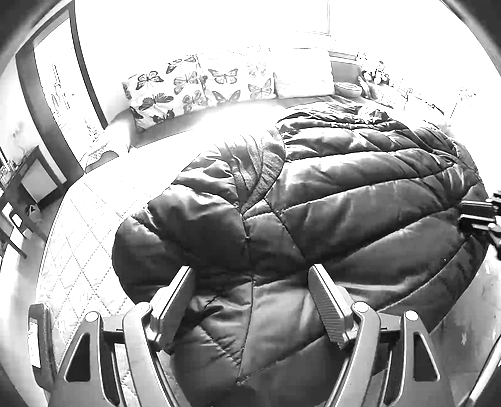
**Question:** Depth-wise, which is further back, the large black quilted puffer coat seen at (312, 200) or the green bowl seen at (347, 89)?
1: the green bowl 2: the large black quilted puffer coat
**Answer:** 1: the green bowl

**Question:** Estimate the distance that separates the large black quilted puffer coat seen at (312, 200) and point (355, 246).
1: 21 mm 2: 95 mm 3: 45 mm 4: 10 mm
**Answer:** 3: 45 mm

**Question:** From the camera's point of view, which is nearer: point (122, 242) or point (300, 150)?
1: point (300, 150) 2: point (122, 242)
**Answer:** 2: point (122, 242)

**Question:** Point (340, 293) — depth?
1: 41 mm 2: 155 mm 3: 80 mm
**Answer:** 3: 80 mm

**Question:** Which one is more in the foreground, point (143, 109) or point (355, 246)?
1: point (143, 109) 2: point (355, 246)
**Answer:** 2: point (355, 246)

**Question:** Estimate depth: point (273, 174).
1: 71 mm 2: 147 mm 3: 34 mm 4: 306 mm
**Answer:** 2: 147 mm

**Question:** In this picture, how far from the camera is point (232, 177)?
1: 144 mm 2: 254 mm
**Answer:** 1: 144 mm

